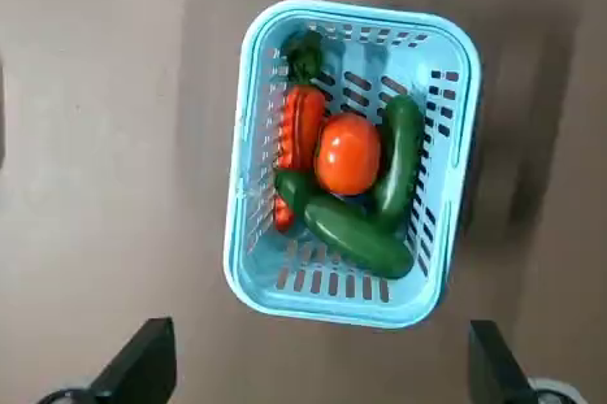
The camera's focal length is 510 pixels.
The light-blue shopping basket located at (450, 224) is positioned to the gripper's right.
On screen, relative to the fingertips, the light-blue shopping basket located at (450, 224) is higher.
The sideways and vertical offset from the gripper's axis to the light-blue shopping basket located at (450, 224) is 9.3 centimetres right and 4.3 centimetres down.
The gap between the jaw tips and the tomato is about 35.0 centimetres.
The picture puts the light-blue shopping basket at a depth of 43.9 centimetres.
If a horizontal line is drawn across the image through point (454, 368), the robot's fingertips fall above it.
